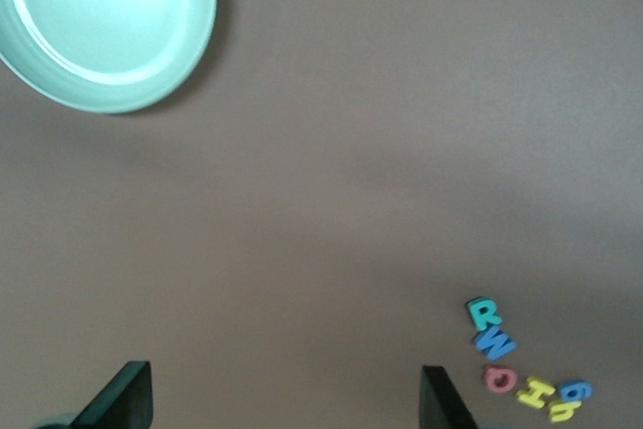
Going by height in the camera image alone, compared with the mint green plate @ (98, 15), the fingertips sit lower.
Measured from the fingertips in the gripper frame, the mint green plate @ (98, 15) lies 17.4 cm left, 21.1 cm up and 23.8 cm forward.
